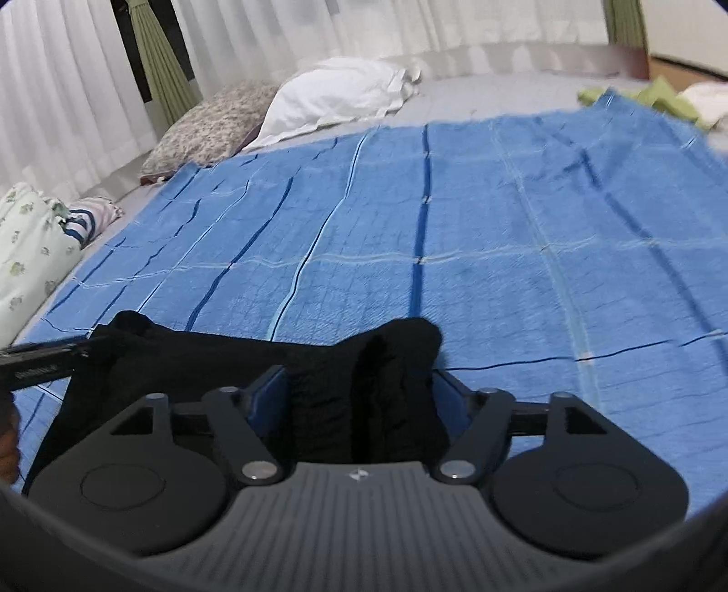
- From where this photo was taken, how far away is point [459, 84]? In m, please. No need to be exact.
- 1.04 m
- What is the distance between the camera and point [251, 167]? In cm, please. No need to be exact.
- 63 cm
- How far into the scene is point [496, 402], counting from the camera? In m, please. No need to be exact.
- 0.08 m
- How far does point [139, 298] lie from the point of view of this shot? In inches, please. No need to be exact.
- 14 in
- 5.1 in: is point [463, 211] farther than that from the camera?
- yes
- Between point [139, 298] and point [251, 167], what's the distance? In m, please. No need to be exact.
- 0.38 m
